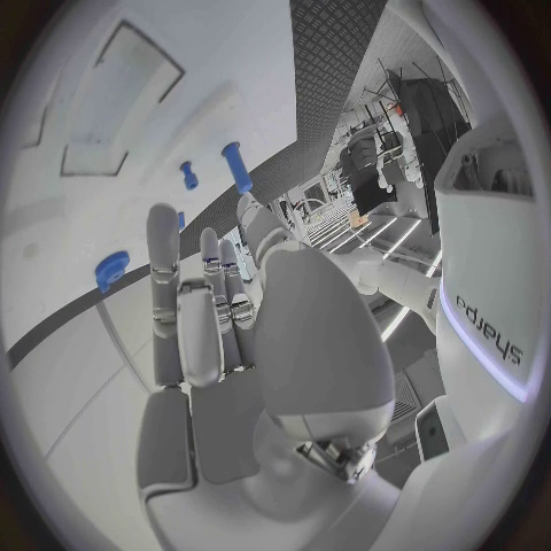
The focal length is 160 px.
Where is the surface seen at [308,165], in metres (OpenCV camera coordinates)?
(0.113, -0.257, 0.402)

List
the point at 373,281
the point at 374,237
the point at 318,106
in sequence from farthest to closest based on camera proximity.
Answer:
the point at 374,237, the point at 373,281, the point at 318,106

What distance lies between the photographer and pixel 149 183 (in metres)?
0.108

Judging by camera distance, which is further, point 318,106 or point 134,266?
point 134,266

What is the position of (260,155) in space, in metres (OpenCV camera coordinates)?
(-0.014, -0.141, 0.201)

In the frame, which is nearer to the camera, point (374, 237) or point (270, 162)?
point (270, 162)

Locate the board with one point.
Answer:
[69,230]

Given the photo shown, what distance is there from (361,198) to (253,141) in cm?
333.9

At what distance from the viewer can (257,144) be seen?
168 mm

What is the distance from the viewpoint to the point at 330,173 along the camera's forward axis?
292.7cm

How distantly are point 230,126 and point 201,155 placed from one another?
0.118 feet

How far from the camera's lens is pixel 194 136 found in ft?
0.316

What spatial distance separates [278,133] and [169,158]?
13.7 centimetres

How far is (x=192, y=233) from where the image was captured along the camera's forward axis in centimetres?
37.0

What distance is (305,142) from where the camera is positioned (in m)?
0.244

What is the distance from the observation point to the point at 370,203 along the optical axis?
270.5 cm

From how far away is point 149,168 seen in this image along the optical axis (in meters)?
0.093
